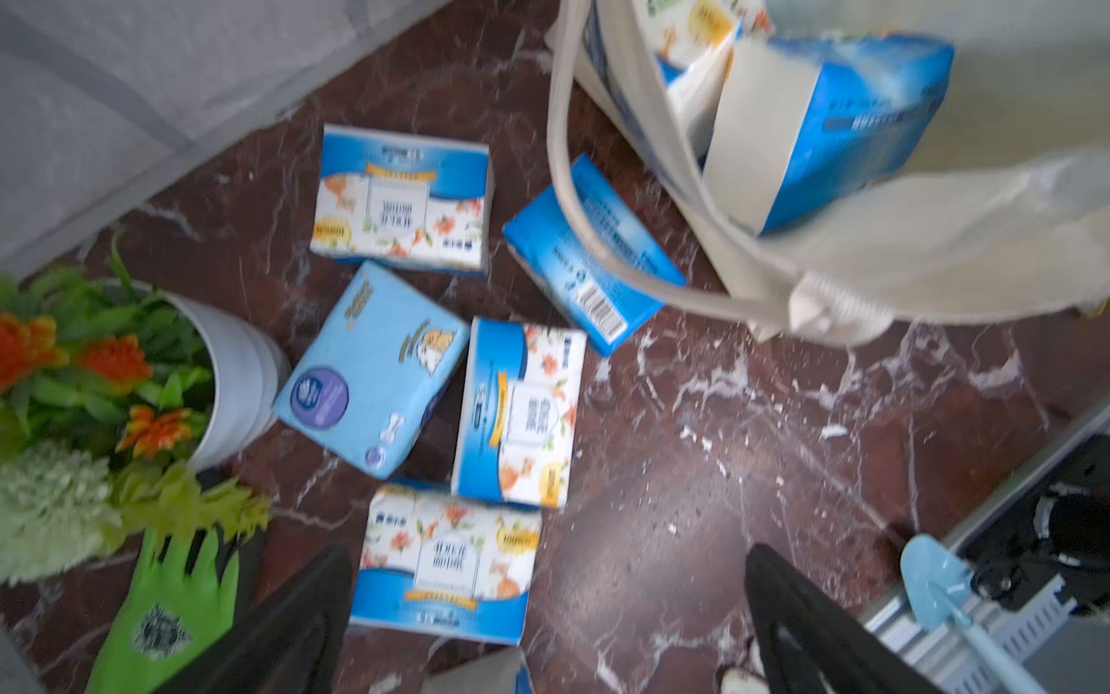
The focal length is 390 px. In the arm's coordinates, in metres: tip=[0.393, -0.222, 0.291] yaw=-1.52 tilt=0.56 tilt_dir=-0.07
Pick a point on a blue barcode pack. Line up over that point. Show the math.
Blue barcode pack: at (595, 299)
Going straight down, the gripper lands at: (532, 439)
Gap right in the picture: about 0.050 m
Gap up in the picture: about 0.103 m
Picture right, in the arm's axes = (cos(yaw), sin(yaw)) = (cos(-1.52), sin(-1.52)) = (0.051, -0.999)
Picture up, in the arm's axes = (-sin(yaw), cos(yaw)) = (0.999, 0.051)
Move = gap right * picture right + gap up * picture up = 0.050 * (0.051, -0.999) + 0.103 * (0.999, 0.051) = (0.105, -0.045) m
New position = tip + move = (0.393, -0.222) + (0.105, -0.045) = (0.498, -0.267) m
Distance to move = sqrt(0.105^2 + (-0.045)^2) = 0.114 m
Lined up to begin with (within 0.02 m)? 0.114 >= 0.02, so no
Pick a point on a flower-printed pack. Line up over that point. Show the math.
Flower-printed pack: at (514, 451)
Going straight down, the gripper lands at: (532, 439)
Gap right in the picture: about -0.013 m
Gap up in the picture: about -0.008 m
Picture right, in the arm's axes = (cos(yaw), sin(yaw)) = (cos(-1.52), sin(-1.52)) = (0.051, -0.999)
Picture up, in the arm's axes = (-sin(yaw), cos(yaw)) = (0.999, 0.051)
Move = gap right * picture right + gap up * picture up = -0.013 * (0.051, -0.999) + (-0.008) * (0.999, 0.051) = (-0.009, 0.013) m
New position = tip + move = (0.393, -0.222) + (-0.009, 0.013) = (0.384, -0.209) m
Distance to move = sqrt((-0.009)^2 + 0.013^2) = 0.016 m
Lined up to begin with (within 0.02 m)? 0.016 < 0.02, so yes
